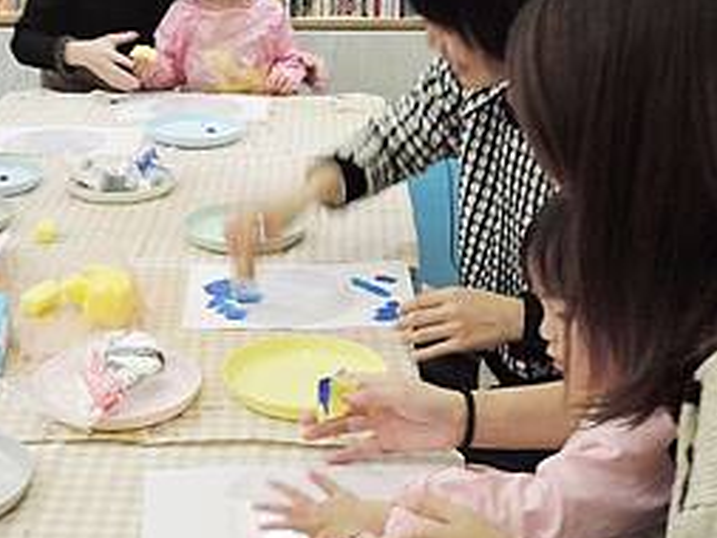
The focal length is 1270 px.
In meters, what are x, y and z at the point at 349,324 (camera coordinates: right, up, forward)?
(-0.01, -0.07, 1.56)

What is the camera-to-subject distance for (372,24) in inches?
145

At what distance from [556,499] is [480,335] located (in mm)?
432

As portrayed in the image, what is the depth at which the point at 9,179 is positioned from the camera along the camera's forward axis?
2018 millimetres

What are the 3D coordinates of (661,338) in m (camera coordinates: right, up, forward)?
(0.20, -0.04, 0.88)

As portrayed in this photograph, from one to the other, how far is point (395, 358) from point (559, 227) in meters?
0.58

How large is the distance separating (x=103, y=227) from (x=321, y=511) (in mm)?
881

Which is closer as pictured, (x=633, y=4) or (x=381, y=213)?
(x=633, y=4)

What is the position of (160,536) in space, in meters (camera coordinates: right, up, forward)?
(-0.17, -0.23, 1.12)

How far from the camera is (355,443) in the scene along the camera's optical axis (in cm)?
128

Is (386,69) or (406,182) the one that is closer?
(406,182)

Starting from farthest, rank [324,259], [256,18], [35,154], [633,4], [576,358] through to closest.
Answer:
[256,18] > [35,154] > [324,259] > [576,358] > [633,4]

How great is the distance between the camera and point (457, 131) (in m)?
1.85

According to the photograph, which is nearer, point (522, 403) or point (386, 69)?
point (522, 403)

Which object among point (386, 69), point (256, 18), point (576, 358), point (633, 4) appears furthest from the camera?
point (386, 69)

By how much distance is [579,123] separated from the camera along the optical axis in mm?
858

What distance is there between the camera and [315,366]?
144 cm

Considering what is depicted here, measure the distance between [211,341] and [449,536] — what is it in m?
0.56

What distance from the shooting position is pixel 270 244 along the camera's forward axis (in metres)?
1.79

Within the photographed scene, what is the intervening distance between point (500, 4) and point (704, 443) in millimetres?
831

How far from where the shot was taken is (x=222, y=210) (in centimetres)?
189

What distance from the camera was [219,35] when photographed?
9.40ft

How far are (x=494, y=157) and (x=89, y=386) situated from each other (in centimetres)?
67
